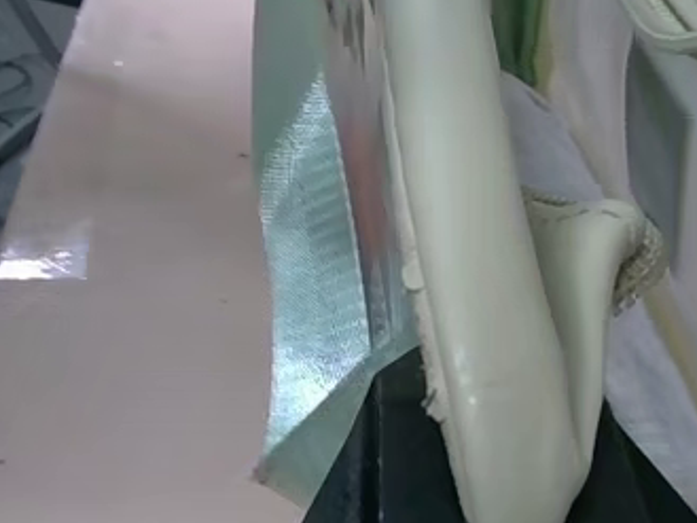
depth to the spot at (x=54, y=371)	232 millimetres
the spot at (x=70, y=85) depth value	347 millimetres
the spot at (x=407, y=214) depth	76 millimetres
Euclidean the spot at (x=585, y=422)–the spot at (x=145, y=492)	159 millimetres
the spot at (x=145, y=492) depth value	204 millimetres
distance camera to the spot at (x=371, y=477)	68 millimetres
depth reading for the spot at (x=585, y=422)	67 millimetres
